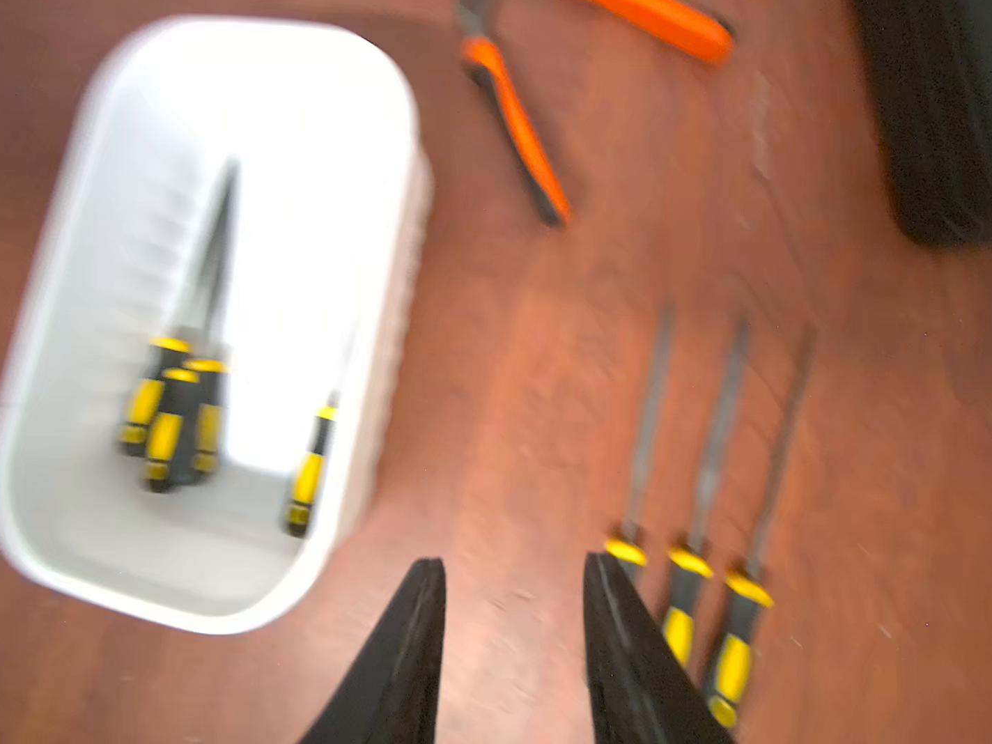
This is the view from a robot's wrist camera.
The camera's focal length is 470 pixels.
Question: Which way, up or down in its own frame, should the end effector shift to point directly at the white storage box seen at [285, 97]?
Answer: up

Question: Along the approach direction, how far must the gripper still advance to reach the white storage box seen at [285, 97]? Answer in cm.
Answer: 21

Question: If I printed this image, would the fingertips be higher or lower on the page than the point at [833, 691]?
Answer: higher

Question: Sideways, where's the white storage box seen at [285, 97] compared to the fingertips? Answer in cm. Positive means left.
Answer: 13

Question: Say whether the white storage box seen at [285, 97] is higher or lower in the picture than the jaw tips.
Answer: higher

